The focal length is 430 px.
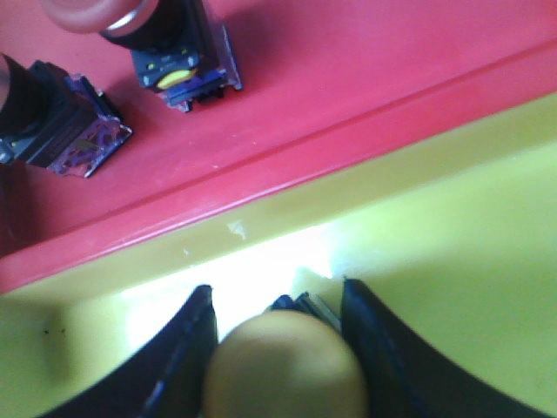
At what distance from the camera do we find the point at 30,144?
165mm

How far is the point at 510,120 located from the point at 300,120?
77mm

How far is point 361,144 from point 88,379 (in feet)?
0.523

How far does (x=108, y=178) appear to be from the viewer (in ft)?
0.660

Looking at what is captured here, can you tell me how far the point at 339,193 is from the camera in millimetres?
159

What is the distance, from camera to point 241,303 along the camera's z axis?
0.590 feet

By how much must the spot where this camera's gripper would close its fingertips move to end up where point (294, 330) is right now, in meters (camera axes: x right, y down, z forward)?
(0.001, -0.003, -0.023)

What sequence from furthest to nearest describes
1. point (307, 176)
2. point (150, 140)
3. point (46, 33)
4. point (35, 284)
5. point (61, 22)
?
point (46, 33) → point (150, 140) → point (35, 284) → point (307, 176) → point (61, 22)

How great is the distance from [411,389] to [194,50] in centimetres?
12.6

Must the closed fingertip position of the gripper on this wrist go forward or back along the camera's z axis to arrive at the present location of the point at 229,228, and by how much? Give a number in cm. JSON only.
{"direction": "forward", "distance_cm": 4.9}

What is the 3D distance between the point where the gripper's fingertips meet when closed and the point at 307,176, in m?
0.050

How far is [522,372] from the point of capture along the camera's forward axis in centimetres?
15.1

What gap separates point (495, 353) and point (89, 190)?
7.21 inches

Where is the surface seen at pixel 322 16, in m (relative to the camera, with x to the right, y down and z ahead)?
(0.020, -0.077, 0.183)

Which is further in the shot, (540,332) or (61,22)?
(540,332)

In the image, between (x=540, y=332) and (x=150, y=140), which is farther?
(x=150, y=140)

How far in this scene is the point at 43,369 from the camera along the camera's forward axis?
0.199m

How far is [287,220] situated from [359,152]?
1.70 inches

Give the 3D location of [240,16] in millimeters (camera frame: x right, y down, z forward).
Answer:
(-16, -82, 193)

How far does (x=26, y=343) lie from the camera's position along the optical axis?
0.639 feet

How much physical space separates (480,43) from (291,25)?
0.248ft

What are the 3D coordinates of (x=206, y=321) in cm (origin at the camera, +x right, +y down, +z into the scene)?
(-1.5, 2.7, 9.6)

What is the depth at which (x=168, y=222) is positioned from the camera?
15.8 centimetres

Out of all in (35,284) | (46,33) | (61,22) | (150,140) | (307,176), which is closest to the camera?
(61,22)

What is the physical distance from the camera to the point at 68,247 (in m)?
0.168

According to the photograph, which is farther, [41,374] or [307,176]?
[41,374]

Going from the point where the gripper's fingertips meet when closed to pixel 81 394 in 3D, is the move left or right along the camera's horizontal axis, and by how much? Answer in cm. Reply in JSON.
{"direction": "left", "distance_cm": 3.3}
